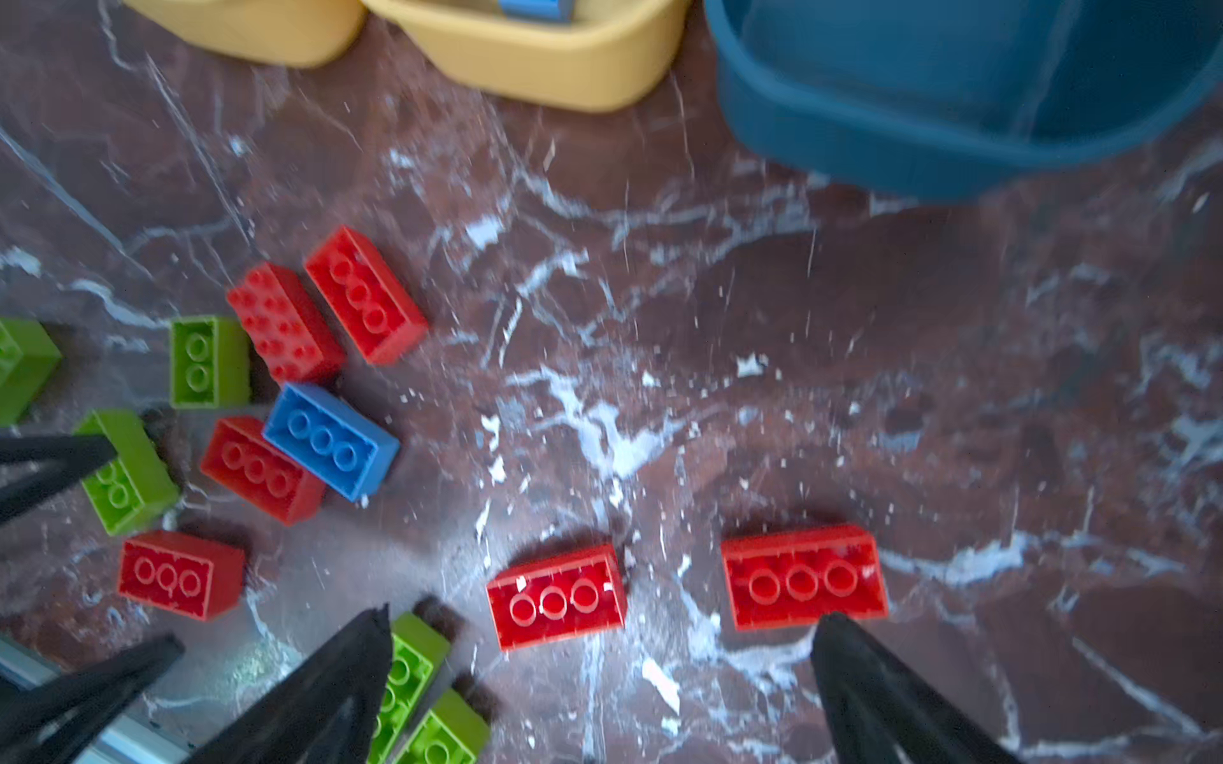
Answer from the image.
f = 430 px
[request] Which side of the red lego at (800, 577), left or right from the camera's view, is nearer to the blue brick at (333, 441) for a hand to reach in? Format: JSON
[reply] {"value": "left"}
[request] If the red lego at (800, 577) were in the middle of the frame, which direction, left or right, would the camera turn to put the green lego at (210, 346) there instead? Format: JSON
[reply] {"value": "left"}
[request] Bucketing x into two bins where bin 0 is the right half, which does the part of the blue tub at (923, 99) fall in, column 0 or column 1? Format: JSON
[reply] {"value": "column 0"}
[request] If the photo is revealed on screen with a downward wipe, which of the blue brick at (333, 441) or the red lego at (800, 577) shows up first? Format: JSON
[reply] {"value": "the blue brick"}
